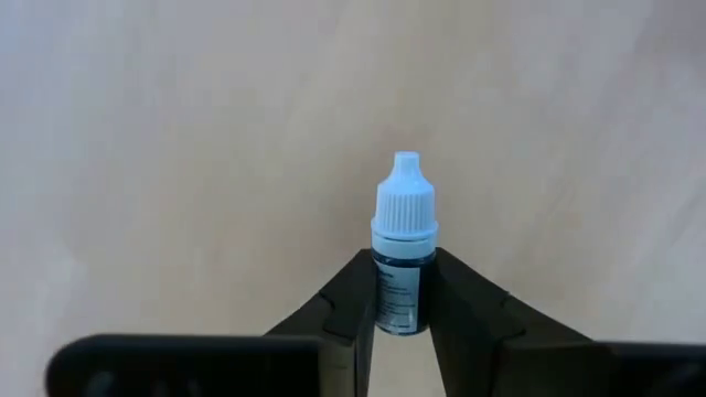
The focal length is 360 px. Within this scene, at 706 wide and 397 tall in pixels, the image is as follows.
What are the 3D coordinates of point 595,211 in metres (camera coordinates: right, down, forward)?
(0.086, 0.003, 0.127)

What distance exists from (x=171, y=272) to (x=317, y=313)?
8.6cm

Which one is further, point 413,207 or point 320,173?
point 320,173

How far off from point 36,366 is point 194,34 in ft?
0.44

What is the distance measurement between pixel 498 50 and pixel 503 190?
50mm

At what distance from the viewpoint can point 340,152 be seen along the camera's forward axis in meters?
0.13

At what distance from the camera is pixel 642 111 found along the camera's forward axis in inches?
4.95

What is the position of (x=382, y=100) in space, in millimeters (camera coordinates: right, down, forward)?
(9, -36, 126)

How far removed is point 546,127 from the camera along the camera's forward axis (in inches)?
4.98

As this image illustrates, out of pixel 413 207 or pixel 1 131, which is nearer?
pixel 413 207

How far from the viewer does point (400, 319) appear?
97mm

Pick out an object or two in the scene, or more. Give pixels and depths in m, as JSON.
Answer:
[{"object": "white cap", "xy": [405, 207], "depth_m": 0.093}]

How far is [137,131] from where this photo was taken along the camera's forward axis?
126 millimetres

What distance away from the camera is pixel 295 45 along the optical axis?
4.95 inches

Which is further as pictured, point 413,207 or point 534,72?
point 534,72

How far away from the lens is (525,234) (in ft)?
0.42

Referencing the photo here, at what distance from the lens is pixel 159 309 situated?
12.8cm

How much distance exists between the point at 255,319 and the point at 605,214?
0.13 meters
